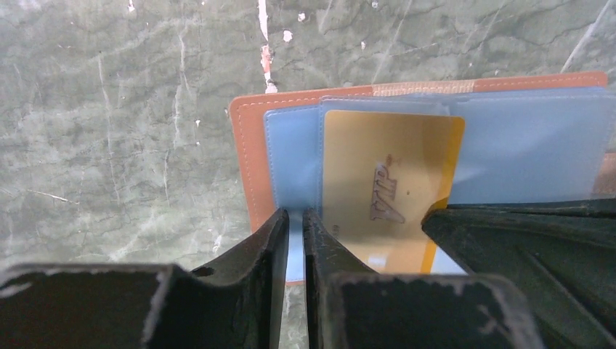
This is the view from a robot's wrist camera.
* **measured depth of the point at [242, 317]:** 5 cm
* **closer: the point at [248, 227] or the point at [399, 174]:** The point at [399, 174]
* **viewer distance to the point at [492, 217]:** 12 cm
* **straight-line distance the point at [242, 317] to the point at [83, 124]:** 13 cm
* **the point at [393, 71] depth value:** 13 cm
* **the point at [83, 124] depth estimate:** 13 cm
